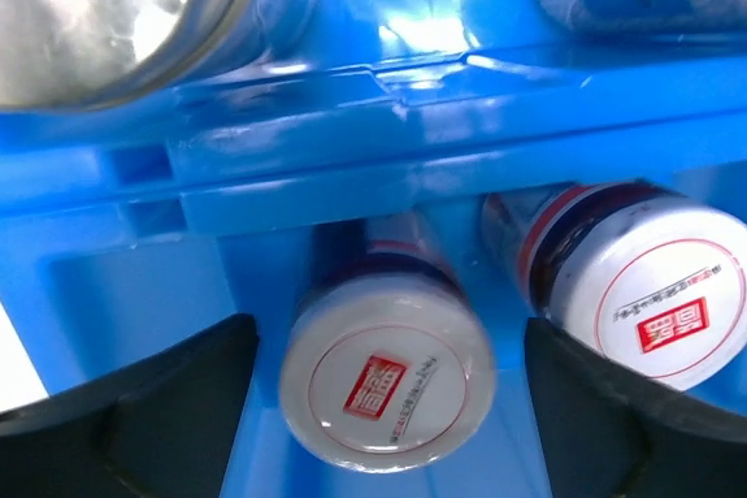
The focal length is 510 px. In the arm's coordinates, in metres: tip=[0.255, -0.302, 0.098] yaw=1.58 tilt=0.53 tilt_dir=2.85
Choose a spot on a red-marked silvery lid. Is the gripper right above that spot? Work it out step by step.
Red-marked silvery lid: at (386, 376)
Going straight down, the gripper lands at: (387, 327)
Gap right in the image ≈ -0.003 m
Gap up in the image ≈ -0.003 m
Image right, in the arm's axes = (cos(yaw), sin(yaw)) = (cos(1.58), sin(1.58)) = (-0.009, 1.000)
Image up, in the arm's axes = (-sin(yaw), cos(yaw)) = (-1.000, -0.009)
Move = gap right · image right + gap up · image up = -0.003 · (-0.009, 1.000) + (-0.003) · (-1.000, -0.009) = (0.003, -0.003) m
Target = tip + move = (0.255, -0.302) + (0.003, -0.003) = (0.258, -0.305) m
Length of the move = √(0.003² + (-0.003)²) = 0.004 m
Lined up (within 0.02 m)? 0.004 < 0.02, so yes
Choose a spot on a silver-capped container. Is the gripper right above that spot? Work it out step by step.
Silver-capped container: at (129, 18)
Going straight down, the gripper lands at: (387, 327)
Gap right in the image ≈ -0.034 m
Gap up in the image ≈ 0.076 m
Image right, in the arm's axes = (cos(yaw), sin(yaw)) = (cos(1.58), sin(1.58)) = (-0.009, 1.000)
Image up, in the arm's axes = (-sin(yaw), cos(yaw)) = (-1.000, -0.009)
Move = gap right · image right + gap up · image up = -0.034 · (-0.009, 1.000) + 0.076 · (-1.000, -0.009) = (-0.076, -0.035) m
Target = tip + move = (0.255, -0.302) + (-0.076, -0.035) = (0.179, -0.337) m
Length of the move = √((-0.076)² + (-0.035)²) = 0.084 m
Lined up (within 0.02 m)? 0.084 ≥ 0.02, so no
